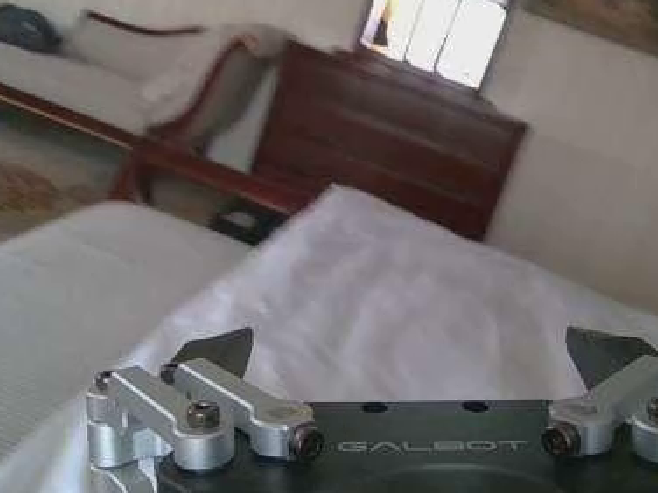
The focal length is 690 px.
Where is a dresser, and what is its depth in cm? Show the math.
Pixel: (380, 130)
Endpoints: (273, 104), (509, 171)
Span in the image = √((509 − 273)² + (171 − 104)²) = 245 px
Real span ≈ 113.2 cm
Depth = focal length × real span ÷ span in the image = 690 × 113.2 ÷ 245 = 318.8 cm
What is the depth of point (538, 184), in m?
3.610
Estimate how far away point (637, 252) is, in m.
3.610
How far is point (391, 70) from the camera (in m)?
3.212
